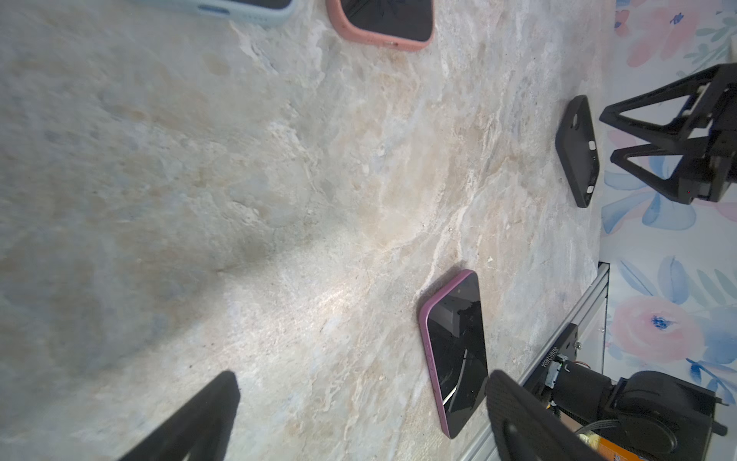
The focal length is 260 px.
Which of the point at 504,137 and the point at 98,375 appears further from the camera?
the point at 504,137

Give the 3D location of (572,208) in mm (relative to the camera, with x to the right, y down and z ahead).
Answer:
(313, -38, 380)

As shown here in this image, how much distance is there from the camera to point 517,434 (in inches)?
2.99

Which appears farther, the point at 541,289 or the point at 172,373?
the point at 541,289

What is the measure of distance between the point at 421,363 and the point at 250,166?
7.58 inches

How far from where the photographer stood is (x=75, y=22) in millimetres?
86

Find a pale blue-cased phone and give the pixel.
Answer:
(239, 8)

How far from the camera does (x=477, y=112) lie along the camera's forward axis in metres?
0.219

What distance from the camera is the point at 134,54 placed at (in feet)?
0.311

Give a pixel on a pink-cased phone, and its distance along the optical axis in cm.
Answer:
[383,23], 14.4 cm

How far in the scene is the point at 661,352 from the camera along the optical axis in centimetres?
51.9

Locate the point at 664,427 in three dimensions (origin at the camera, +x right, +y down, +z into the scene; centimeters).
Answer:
(32.4, 19.0, 27.4)

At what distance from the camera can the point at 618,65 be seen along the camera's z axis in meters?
0.442

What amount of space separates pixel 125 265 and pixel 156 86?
6.6 cm

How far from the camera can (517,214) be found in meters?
0.282

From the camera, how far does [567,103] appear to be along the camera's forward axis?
0.324 meters

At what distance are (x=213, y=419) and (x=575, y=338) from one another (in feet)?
1.811

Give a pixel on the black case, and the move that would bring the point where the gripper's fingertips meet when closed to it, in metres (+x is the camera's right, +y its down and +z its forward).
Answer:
(578, 152), offset (0.297, -0.157, 0.256)

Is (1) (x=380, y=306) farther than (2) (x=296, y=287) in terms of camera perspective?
Yes

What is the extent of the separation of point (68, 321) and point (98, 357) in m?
0.017
